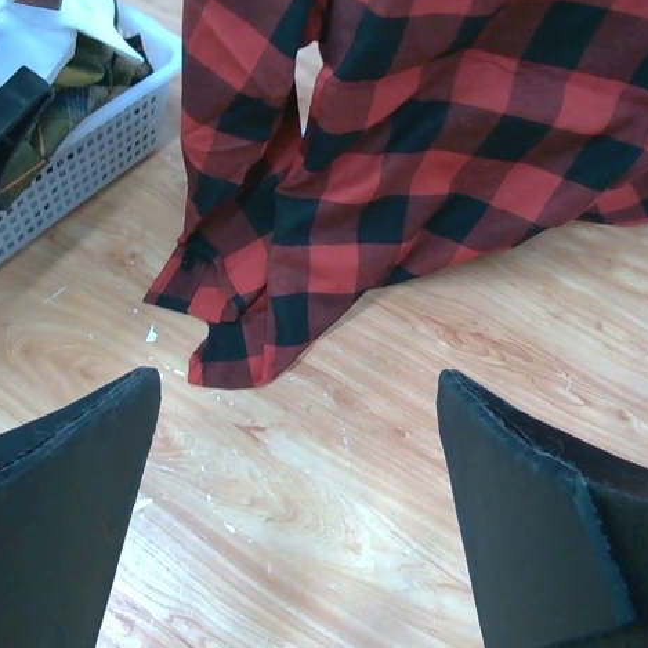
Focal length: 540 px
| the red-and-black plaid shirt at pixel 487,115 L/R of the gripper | right |
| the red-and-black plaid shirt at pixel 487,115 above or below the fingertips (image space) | above |
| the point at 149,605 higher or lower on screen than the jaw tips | lower |
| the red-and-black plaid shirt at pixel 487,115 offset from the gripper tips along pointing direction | 0.265 metres |
